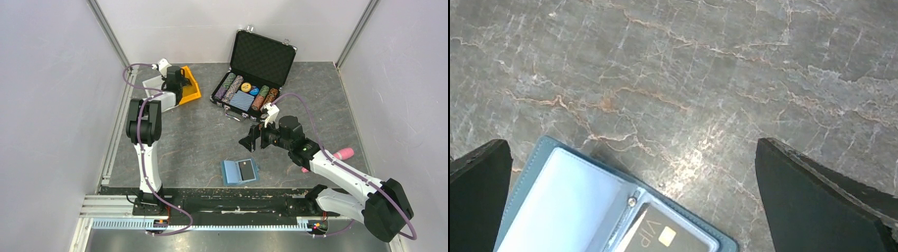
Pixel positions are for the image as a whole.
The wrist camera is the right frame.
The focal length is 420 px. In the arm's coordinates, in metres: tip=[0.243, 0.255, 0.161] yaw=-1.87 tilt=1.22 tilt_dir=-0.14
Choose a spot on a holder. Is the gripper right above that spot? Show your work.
Holder: at (557, 225)
Spot straight below the gripper: (726, 186)
Gap right in the picture ≈ -0.112 m
Gap up in the picture ≈ -0.024 m
Picture right, in the arm's axes = (cos(yaw), sin(yaw)) = (cos(-1.87), sin(-1.87)) = (-0.295, -0.956)
Picture up, in the arm's axes = (-sin(yaw), cos(yaw)) = (0.956, -0.295)
Move = gap right · picture right + gap up · picture up = -0.112 · (-0.295, -0.956) + (-0.024) · (0.956, -0.295) = (0.010, 0.114) m
New position = tip + move = (0.243, 0.255) + (0.010, 0.114) = (0.253, 0.369) m
Length of the move = √(0.010² + 0.114²) = 0.114 m
Lined up (within 0.02 m)? 0.114 ≥ 0.02, so no
